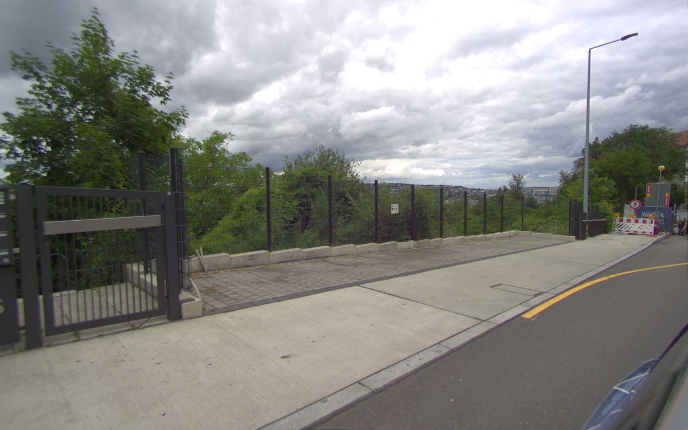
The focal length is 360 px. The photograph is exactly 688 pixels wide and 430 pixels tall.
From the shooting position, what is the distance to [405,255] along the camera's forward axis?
1024 cm

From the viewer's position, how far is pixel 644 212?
2810 cm

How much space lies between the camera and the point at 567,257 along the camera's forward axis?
11.3 metres

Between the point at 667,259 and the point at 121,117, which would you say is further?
the point at 667,259

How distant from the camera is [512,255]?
36.0ft

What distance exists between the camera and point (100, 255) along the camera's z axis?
6.54 metres

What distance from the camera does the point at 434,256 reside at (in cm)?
1026

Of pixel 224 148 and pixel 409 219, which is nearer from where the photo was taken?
pixel 409 219

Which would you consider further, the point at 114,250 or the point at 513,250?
the point at 513,250

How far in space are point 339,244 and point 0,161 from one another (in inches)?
325

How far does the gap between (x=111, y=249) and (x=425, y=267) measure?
6.64 meters

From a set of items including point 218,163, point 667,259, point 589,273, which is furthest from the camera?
point 218,163

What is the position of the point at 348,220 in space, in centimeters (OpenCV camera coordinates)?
(35, 38, 1394)

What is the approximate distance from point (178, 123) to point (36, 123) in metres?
3.40

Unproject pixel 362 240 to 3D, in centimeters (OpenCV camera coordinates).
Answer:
(71, 90, 1121)

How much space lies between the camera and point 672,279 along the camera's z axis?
802 cm

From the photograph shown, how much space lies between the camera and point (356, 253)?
33.9 feet

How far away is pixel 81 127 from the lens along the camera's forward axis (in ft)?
27.3

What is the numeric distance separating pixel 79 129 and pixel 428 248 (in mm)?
10033

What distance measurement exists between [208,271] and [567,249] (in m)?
12.7

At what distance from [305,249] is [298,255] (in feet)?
1.02

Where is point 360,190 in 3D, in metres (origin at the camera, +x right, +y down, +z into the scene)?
(0.85, -0.77, 14.16)

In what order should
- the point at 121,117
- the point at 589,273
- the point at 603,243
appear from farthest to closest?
the point at 603,243, the point at 589,273, the point at 121,117
